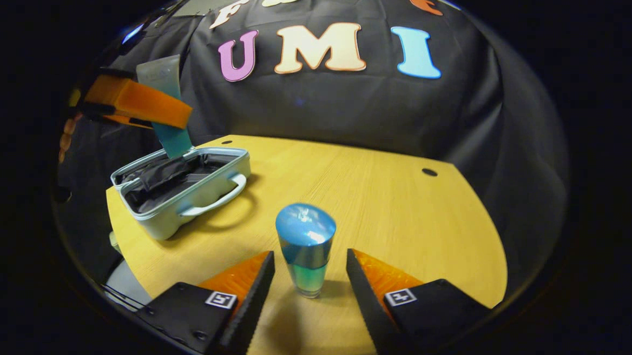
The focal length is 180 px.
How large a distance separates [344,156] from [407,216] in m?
0.348

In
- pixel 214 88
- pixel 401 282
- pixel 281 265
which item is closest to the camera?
pixel 401 282

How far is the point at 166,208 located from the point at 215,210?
0.123m

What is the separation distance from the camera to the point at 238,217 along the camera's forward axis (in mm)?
315

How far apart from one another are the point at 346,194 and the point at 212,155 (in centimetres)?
41.6

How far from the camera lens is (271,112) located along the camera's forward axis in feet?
2.370

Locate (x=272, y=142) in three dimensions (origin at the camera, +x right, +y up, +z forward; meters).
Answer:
(-0.188, 0.172, 0.730)

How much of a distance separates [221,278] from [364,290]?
9.5 centimetres

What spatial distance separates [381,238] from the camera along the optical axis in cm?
27.5

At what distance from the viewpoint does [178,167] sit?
0.399m

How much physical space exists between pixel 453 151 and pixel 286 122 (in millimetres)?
770

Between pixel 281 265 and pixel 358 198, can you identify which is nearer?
pixel 281 265

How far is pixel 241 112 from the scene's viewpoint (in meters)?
0.765

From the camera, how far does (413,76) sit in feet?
1.598

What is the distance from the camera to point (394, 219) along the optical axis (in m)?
0.318

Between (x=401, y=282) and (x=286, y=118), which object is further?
(x=286, y=118)

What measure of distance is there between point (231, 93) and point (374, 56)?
27.55 inches

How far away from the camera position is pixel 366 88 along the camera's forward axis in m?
0.576

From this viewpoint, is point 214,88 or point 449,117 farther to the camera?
point 214,88

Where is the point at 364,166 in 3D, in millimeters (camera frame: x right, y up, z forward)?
(155, 41, 538)

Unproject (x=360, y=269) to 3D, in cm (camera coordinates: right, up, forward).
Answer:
(3.3, -7.6, 10.7)

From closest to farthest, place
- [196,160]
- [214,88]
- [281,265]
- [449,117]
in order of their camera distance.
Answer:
[281,265]
[196,160]
[449,117]
[214,88]

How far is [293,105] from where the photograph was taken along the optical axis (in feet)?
2.243
